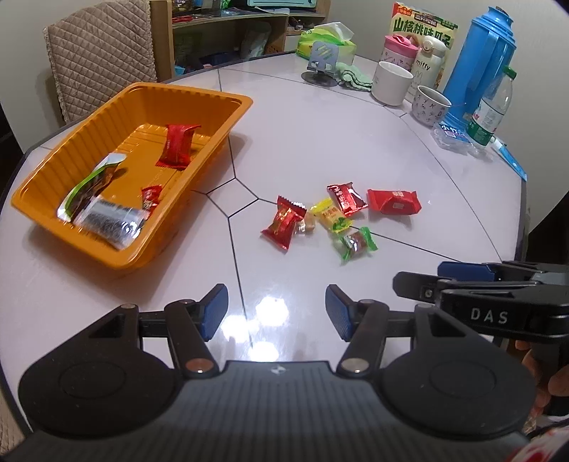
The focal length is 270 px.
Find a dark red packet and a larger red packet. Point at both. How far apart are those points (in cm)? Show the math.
Dark red packet: pixel (347, 199), depth ≈ 31.4 cm
Larger red packet: pixel (393, 203), depth ≈ 30.3 cm
Difference in the image plane ≈ 5.8 cm
Depth difference = 31.4 - 30.3 = 1.1 cm
Distance = √(difference in the image plane² + depth difference²) = √(5.8² + 1.1²) = 5.9 cm
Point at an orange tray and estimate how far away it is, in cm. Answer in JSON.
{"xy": [199, 94], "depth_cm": 33.3}
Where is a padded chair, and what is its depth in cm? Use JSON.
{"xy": [100, 53], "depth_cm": 67.9}
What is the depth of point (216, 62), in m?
1.122
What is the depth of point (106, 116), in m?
0.303
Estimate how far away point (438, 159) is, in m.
0.428
